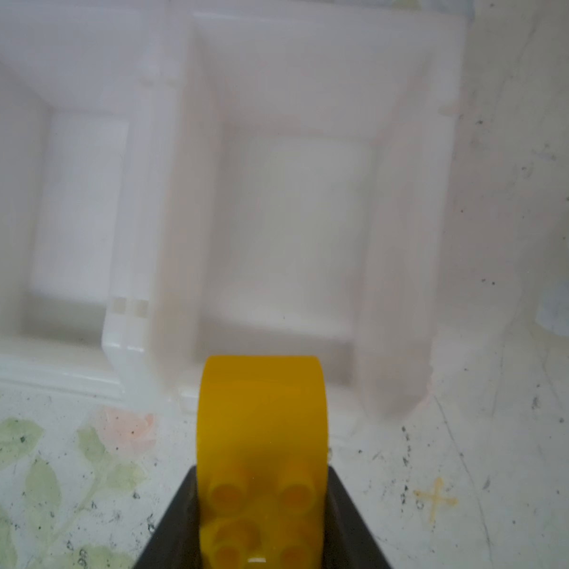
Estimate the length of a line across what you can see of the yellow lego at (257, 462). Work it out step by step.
Actual span ≈ 3.0 cm
Opposite edges: (197, 462), (327, 462)
Span in pixels = 327 - 197 = 130 px
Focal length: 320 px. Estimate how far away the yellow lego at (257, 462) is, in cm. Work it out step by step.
Distance from the camera = focal length · actual span / span in pixels = 320 · 3.0 / 130 = 7.4 cm
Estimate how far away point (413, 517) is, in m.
0.196
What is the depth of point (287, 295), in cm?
19.9
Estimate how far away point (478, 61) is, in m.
0.200
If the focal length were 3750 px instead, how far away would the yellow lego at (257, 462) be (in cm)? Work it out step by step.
Distance from the camera = focal length · actual span / span in pixels = 3750 · 3.0 / 130 = 86.5 cm
